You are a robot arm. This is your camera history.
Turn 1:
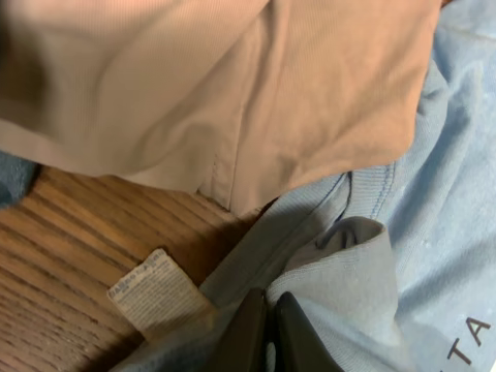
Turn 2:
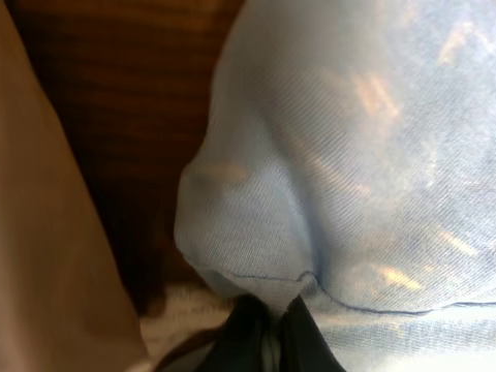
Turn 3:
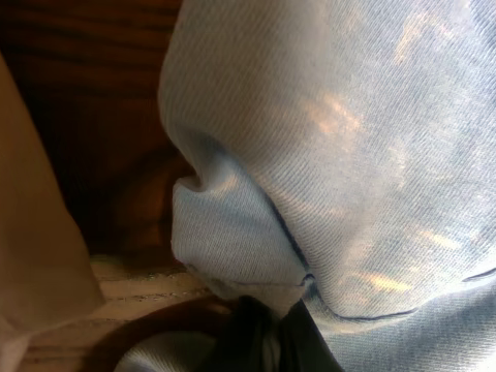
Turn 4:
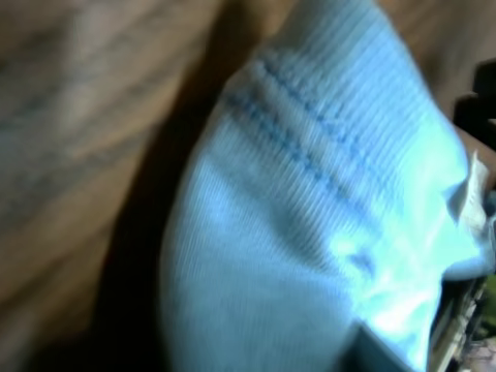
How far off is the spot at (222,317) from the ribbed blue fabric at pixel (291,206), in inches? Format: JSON {"result_in": 0.9}
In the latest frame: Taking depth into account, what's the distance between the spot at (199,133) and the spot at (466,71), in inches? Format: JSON {"result_in": 7.0}
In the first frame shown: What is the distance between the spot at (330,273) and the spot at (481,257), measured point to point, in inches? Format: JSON {"result_in": 4.2}
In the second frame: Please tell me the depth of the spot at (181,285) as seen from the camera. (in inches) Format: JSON {"result_in": 3.8}
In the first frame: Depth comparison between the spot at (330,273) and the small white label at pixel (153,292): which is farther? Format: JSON {"result": "small white label at pixel (153,292)"}
